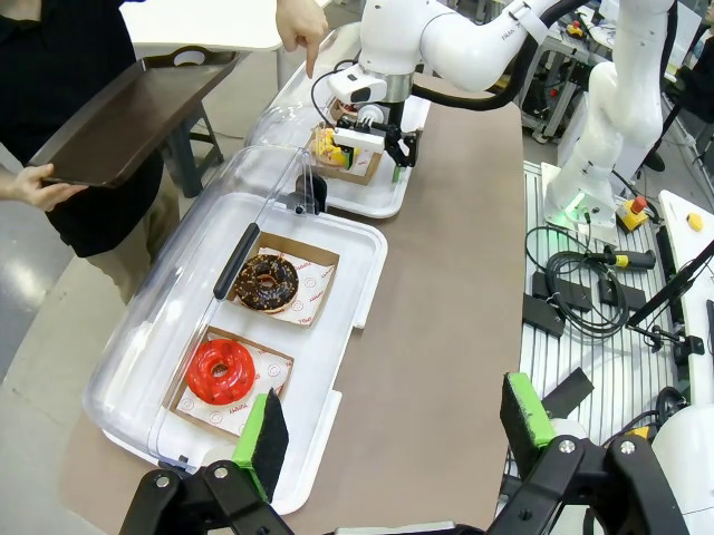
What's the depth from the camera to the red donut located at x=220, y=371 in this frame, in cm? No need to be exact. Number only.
51
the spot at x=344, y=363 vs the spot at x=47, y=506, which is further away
spot at x=47, y=506
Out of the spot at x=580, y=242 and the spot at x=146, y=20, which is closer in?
spot at x=580, y=242
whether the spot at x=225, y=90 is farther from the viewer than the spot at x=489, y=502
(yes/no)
Yes.
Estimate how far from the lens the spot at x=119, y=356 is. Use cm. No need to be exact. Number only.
50
